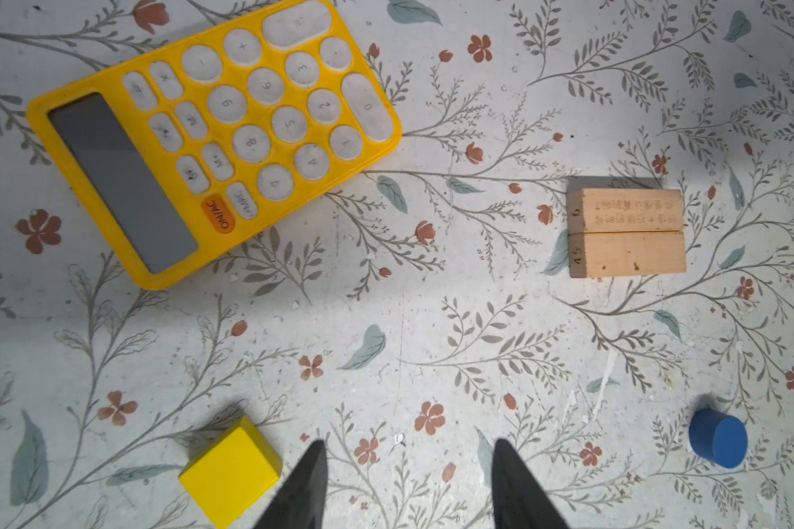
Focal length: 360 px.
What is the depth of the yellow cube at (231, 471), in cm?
15.4
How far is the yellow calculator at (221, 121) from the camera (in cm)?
15.9
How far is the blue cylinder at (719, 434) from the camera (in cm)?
21.8
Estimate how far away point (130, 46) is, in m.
0.170
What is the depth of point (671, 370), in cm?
23.7
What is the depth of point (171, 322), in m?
0.167
